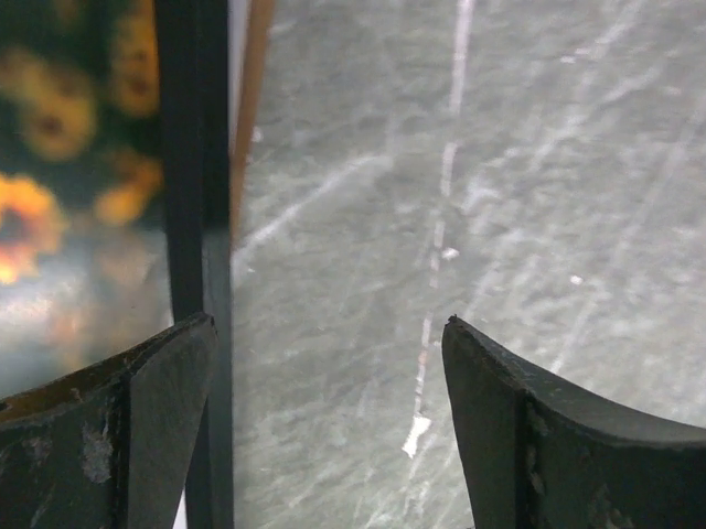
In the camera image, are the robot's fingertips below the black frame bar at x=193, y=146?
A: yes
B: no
A
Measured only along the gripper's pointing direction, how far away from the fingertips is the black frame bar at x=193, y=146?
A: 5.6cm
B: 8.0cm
B
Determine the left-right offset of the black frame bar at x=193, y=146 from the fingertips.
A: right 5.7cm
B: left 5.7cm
B
